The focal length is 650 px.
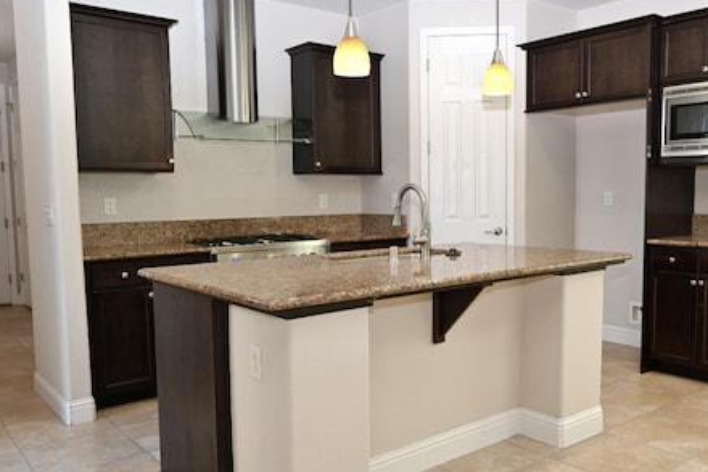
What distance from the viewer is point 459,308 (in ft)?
9.42

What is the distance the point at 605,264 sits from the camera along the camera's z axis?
10.5 ft

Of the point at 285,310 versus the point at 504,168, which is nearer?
the point at 285,310

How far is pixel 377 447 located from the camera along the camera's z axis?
2.79m

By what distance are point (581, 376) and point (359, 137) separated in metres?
2.86

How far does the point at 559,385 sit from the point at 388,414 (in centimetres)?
92

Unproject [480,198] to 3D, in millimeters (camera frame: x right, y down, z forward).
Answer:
(1012, -296, 5150)

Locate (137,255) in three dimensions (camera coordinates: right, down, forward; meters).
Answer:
(-1.26, 0.12, 3.98)

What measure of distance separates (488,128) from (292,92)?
1600 mm

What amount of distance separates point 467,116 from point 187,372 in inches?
129

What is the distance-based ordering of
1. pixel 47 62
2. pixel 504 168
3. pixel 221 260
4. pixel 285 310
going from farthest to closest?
pixel 504 168 > pixel 221 260 > pixel 47 62 > pixel 285 310

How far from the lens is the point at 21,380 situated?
4.65 metres

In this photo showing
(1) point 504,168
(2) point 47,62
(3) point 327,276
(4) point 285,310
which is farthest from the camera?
(1) point 504,168

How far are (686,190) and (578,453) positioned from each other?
243cm

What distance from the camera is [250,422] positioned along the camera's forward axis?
2409 mm

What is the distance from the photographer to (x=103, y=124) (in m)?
4.19

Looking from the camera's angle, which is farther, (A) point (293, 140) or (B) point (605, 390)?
(A) point (293, 140)

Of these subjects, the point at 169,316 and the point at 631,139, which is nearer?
the point at 169,316

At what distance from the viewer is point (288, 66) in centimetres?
534

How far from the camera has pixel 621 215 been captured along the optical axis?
16.8 feet

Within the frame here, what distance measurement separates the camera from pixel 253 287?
89.8 inches

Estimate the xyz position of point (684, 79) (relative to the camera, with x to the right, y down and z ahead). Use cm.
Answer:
(217, -103, 412)

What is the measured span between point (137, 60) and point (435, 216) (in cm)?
239
